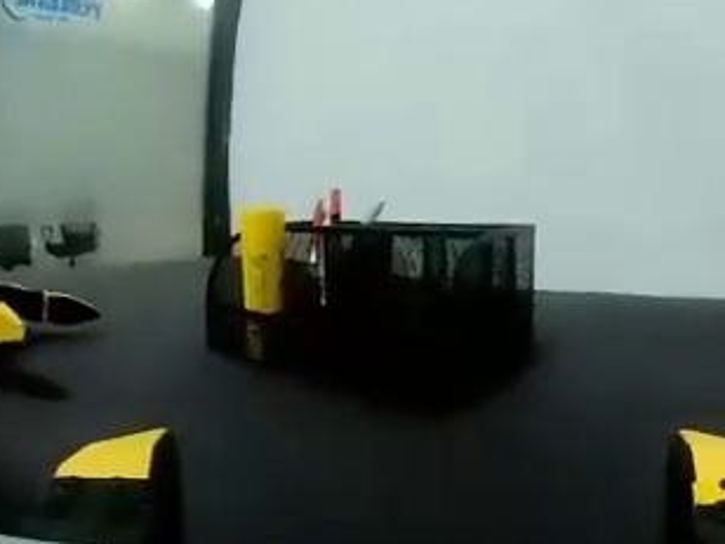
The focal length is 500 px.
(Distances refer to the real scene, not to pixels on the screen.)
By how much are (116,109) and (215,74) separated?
25.9 centimetres

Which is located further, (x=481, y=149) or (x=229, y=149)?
(x=229, y=149)

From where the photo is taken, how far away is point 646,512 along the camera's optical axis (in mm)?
146

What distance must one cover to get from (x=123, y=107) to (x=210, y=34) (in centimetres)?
28.4

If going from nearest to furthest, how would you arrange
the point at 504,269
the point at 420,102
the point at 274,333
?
1. the point at 504,269
2. the point at 274,333
3. the point at 420,102

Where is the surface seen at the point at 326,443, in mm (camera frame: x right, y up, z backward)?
(-19, -84, -233)

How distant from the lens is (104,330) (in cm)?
43.2

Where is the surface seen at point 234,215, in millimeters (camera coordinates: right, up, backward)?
(-296, 124, -1112)

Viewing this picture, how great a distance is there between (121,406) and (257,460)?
107 mm

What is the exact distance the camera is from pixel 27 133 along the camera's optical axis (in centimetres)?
80.0

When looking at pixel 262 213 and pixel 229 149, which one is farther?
pixel 229 149

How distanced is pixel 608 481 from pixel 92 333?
427 millimetres

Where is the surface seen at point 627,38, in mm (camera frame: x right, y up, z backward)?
(327, 288, -507)

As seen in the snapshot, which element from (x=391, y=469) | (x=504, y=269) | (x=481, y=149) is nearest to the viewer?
(x=391, y=469)

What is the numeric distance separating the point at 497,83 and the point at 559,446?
56.4 cm

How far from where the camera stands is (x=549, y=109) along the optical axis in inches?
23.60

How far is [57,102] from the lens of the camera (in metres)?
0.834

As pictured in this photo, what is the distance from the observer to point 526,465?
19.8 centimetres

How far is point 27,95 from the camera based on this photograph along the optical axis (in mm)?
783

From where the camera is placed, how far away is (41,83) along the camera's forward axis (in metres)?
0.798

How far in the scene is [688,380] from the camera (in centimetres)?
26.4

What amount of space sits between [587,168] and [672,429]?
0.450m

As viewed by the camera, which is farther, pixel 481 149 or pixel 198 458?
pixel 481 149
